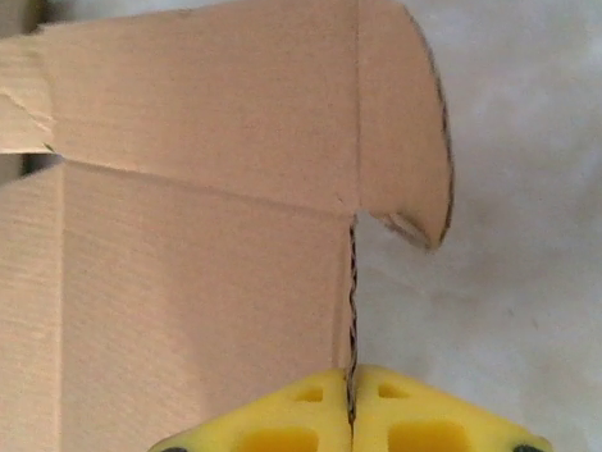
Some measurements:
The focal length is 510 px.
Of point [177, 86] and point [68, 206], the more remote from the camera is point [68, 206].
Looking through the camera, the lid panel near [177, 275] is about 0.158 m away.
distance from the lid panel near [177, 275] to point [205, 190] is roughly 0.030 m
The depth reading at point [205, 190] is 0.146 m.
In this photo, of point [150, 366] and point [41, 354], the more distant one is point [41, 354].
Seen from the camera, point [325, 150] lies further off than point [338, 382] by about 0.030 m.
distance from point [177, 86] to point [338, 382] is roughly 0.095 m
